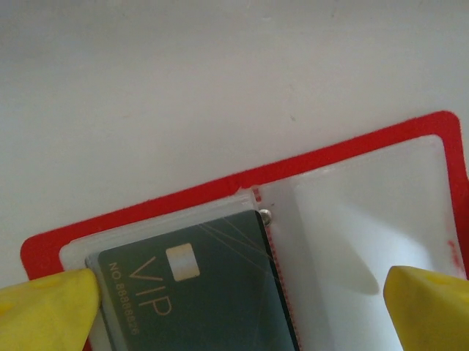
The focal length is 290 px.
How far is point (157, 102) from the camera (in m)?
0.094
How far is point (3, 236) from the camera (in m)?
0.093
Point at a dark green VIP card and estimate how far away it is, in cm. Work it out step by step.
Position in the image: (198, 292)
Opposite edges: (107, 326), (277, 279)
Apparent size = sqrt((277 - 107)^2 + (326 - 279)^2) = 176 px
Real size ≈ 5.8 cm
Depth = focal length * real size / apparent size = 290 * 5.8 / 176 = 9.6 cm
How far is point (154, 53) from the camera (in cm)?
9.3
